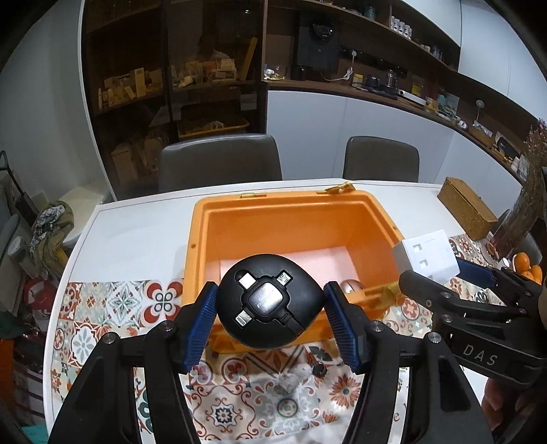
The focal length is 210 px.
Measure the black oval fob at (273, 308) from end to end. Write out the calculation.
Physical size ≈ 5.2 cm
Opposite edges: (228, 269), (301, 332)
Size in pixels = √((301 - 228)² + (332 - 269)²) = 96 px
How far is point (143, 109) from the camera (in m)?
1.075
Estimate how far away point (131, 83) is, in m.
0.633
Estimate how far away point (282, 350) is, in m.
0.286
